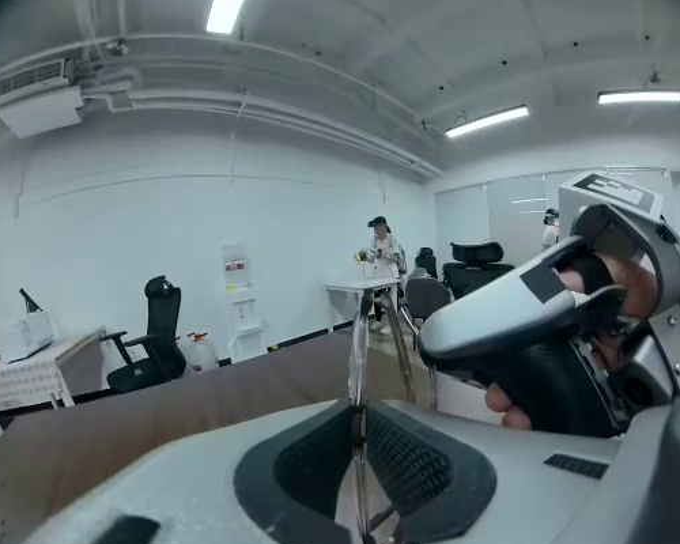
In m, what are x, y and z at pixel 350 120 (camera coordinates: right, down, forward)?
(0.119, -2.307, 2.812)

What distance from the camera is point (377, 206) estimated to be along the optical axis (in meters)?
3.390

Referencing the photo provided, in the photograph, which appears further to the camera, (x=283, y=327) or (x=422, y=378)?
(x=283, y=327)

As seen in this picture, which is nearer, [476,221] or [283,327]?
[283,327]

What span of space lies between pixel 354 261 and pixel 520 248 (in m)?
2.829

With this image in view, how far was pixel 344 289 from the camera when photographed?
2.269m

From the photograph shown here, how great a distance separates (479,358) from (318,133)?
2.913 m

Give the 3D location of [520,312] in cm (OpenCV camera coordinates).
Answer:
(7.7, 1.5, 6.8)

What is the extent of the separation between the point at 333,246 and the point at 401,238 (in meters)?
1.520

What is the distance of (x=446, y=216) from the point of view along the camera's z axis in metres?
3.903

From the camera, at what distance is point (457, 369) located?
92 mm

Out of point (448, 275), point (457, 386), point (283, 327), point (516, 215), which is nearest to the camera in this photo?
point (457, 386)

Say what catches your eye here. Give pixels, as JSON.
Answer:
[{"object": "glasses", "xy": [357, 362]}]

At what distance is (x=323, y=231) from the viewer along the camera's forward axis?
2767 mm

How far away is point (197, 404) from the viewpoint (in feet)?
1.187

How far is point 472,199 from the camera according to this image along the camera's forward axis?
3.416 m

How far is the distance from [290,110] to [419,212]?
10.238 ft

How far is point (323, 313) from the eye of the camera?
2723mm
